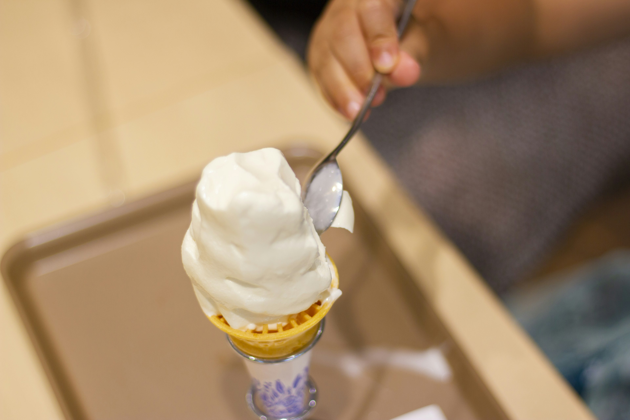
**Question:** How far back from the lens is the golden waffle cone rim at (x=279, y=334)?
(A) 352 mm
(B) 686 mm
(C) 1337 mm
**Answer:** A

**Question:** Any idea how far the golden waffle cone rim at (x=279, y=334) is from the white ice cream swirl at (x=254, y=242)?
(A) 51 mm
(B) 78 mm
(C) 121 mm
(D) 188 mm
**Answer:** A

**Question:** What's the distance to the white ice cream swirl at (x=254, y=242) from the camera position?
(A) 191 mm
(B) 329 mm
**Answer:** B

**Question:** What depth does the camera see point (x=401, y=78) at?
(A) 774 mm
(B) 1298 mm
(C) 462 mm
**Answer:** C

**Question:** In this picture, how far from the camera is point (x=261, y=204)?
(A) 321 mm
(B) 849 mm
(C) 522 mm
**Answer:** A

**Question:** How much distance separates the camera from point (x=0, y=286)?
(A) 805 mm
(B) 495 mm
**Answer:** B

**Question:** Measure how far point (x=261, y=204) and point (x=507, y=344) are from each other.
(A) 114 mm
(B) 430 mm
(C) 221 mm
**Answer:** C

